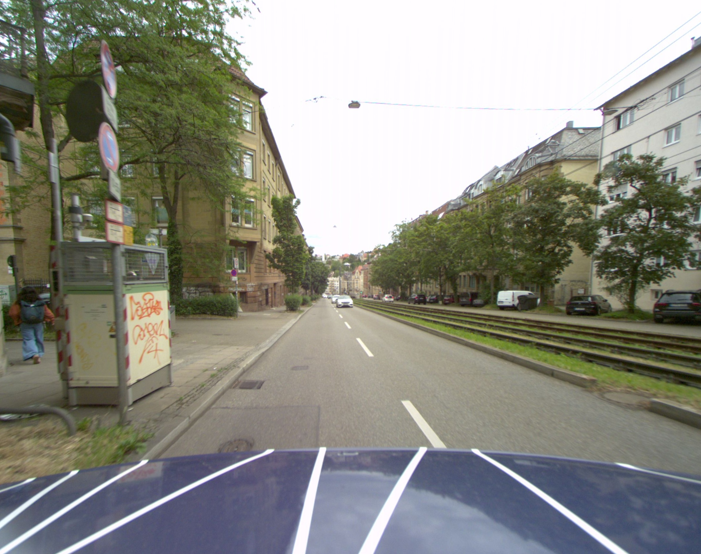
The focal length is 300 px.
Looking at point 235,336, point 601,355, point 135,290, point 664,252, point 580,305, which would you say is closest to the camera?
point 135,290

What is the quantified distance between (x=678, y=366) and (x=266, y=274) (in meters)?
24.9

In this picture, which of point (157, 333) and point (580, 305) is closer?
point (157, 333)

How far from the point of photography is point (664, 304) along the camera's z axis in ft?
52.4

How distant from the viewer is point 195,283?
20.0 meters

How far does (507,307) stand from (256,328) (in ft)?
79.3

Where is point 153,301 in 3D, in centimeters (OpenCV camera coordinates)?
(-275, 34, 385)

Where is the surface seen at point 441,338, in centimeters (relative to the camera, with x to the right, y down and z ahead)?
(303, 213, 1045)

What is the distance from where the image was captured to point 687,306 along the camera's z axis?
609 inches

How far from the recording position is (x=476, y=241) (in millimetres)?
32366

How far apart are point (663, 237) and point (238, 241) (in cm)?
2468

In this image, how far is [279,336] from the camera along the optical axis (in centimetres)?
1119

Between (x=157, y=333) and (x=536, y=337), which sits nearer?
(x=157, y=333)

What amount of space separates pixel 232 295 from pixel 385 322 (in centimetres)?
1110

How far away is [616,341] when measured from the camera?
404 inches

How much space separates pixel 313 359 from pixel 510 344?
578 cm

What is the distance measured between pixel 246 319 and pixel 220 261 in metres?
4.24

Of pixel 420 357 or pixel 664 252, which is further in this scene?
pixel 664 252

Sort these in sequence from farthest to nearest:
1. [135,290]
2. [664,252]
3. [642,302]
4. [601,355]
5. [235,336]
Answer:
[642,302] → [664,252] → [235,336] → [601,355] → [135,290]

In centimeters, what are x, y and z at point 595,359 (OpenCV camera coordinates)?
(591, 204, 775)

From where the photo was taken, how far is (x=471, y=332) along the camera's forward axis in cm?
1277

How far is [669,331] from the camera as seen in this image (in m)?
14.4

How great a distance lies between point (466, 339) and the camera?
10450mm
